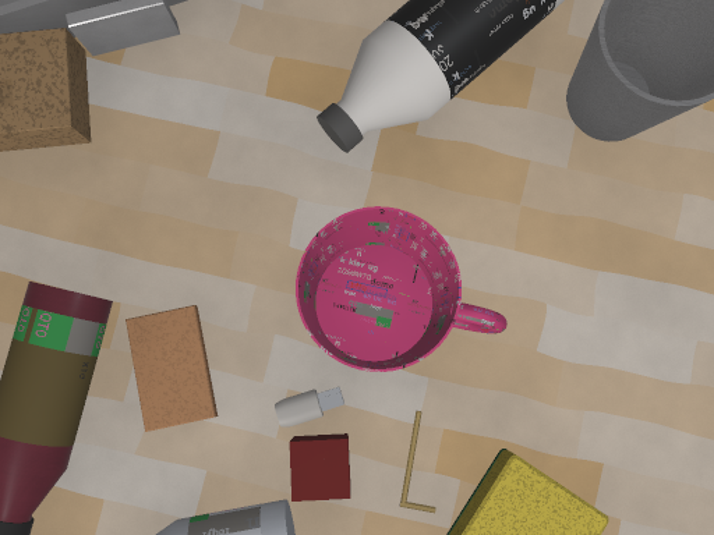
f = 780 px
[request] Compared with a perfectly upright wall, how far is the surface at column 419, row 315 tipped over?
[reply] 90°.
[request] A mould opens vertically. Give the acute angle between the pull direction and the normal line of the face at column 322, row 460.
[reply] 0°.
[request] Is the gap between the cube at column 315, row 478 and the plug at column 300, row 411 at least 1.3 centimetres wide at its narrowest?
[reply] No.
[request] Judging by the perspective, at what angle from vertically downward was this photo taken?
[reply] 7°.
